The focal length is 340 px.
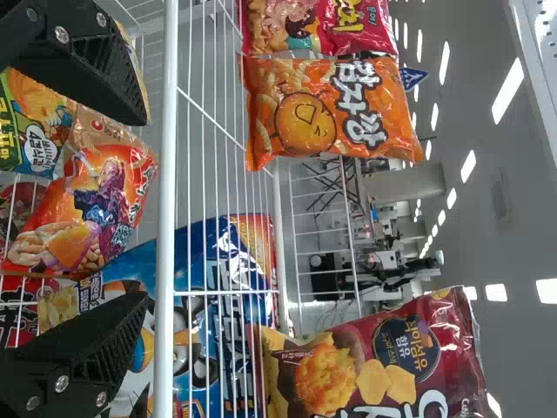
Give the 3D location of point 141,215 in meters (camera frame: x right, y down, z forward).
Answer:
(-0.217, 0.013, 0.527)

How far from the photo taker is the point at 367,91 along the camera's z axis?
0.43 meters

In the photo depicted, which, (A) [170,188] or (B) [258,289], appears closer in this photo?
(A) [170,188]

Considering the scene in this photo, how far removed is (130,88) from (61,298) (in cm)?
37.3

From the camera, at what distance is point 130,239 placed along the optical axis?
514 mm

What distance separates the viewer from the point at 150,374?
39.3 cm

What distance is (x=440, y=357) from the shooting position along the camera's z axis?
0.35 metres

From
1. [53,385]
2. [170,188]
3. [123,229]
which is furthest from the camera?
[123,229]

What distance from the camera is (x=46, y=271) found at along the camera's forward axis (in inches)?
16.24

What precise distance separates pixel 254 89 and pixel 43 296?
0.37 meters

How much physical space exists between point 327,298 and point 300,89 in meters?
4.00

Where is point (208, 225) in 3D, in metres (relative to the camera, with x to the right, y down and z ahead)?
(-0.088, 0.022, 0.408)

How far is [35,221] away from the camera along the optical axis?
38.4 cm

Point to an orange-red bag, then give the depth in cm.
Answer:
(126, 186), 47.3 cm

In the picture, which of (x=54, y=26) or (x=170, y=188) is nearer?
(x=54, y=26)

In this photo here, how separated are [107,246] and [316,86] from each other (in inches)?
13.71

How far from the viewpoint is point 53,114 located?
0.42 meters

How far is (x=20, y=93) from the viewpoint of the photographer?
38.2cm
